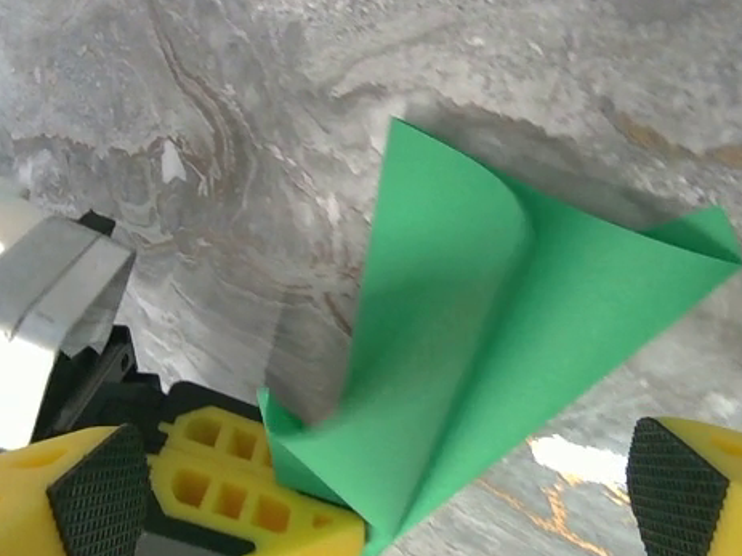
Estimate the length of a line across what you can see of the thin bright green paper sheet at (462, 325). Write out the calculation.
Actual size ~ 6.7 cm
Edge pixels: (374, 215), (541, 424)
Size in pixels = sqrt((541 - 374)**2 + (424 - 215)**2) = 268 px
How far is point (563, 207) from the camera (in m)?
0.127
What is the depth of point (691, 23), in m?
0.105
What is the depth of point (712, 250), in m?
0.108
